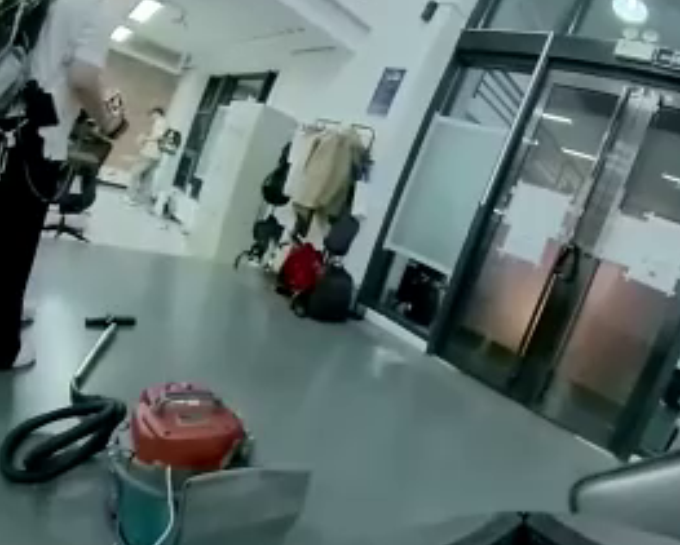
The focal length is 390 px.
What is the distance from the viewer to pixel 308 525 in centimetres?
114.5

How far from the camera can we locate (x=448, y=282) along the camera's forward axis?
119.40 inches

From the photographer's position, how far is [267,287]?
3784 mm

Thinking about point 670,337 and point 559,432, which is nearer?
point 670,337

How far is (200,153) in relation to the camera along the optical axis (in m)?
7.43

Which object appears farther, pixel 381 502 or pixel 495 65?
pixel 495 65

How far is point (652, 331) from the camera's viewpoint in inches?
71.38

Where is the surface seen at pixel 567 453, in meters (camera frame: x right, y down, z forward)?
(1.261, 1.089, 1.862)

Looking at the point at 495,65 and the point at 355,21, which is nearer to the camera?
the point at 495,65

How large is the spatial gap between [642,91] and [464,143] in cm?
149.9

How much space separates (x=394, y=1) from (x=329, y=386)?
3690 mm

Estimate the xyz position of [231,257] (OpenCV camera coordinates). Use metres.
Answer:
(-1.162, -0.170, 4.501)

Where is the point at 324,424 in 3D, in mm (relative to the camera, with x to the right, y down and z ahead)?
(-98, 676, 1758)

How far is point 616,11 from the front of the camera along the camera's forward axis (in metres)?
2.32

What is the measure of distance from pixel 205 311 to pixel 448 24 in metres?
3.03

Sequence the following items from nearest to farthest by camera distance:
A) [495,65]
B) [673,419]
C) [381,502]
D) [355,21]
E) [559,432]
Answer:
[381,502] → [673,419] → [559,432] → [495,65] → [355,21]

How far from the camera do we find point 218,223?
4.49 metres

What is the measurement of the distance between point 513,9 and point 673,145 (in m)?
2.15

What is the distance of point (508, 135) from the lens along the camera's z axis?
2.76 metres

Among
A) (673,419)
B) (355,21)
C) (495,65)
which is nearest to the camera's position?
(673,419)

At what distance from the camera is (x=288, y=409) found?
1.82 metres

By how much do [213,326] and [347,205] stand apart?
138.8cm

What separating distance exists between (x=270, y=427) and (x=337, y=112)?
10.521 feet
